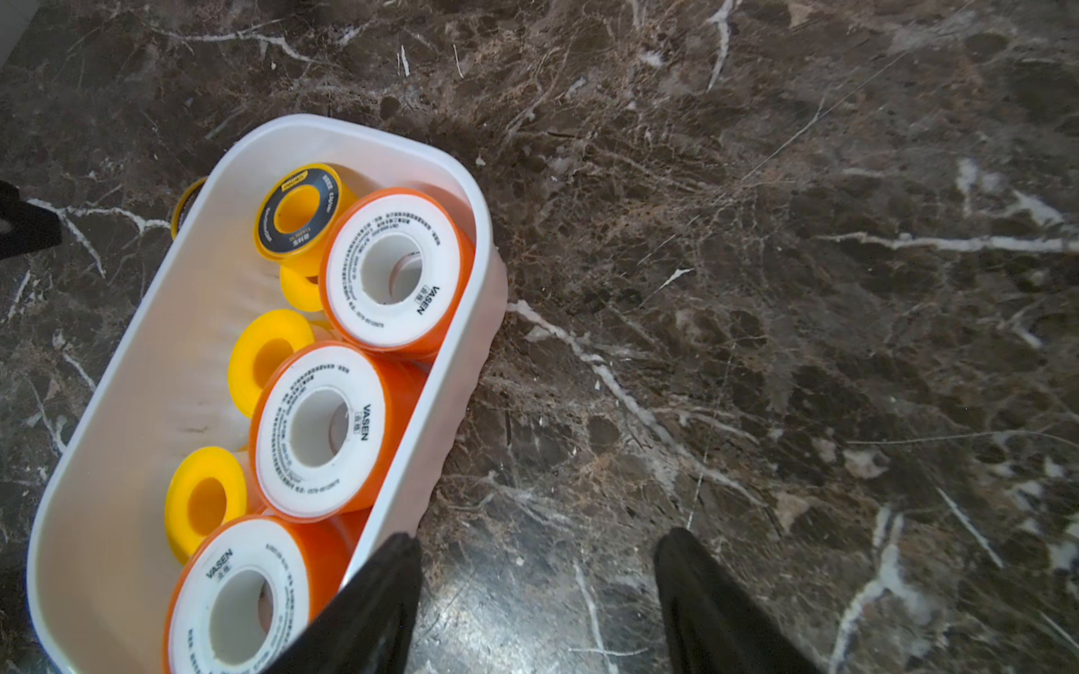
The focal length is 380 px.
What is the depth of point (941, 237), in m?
0.173
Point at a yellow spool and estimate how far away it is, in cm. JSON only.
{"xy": [312, 195], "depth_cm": 20.3}
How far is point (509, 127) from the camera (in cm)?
23.7
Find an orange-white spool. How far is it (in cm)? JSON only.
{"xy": [339, 399], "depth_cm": 17.2}
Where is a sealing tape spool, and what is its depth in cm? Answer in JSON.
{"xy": [399, 251], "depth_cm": 18.0}
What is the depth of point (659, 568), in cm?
9.8
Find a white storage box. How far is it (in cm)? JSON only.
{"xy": [103, 572], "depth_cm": 18.2}
